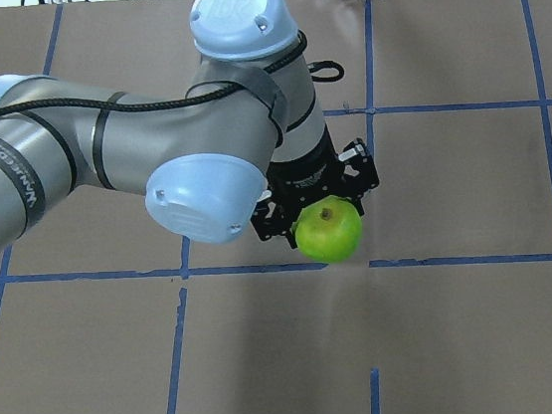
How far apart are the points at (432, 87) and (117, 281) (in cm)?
50.8
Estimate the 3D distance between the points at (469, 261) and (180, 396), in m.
0.392
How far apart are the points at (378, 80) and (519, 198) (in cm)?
27.2
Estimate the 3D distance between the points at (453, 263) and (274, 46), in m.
0.436
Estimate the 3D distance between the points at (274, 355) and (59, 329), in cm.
27.5
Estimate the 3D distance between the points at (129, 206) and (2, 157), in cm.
50.4
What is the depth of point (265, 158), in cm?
51.6
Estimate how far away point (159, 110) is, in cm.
49.8
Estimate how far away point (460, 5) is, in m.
1.049
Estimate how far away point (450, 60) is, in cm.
101.1
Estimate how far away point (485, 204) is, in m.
0.909
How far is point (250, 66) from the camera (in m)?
0.511
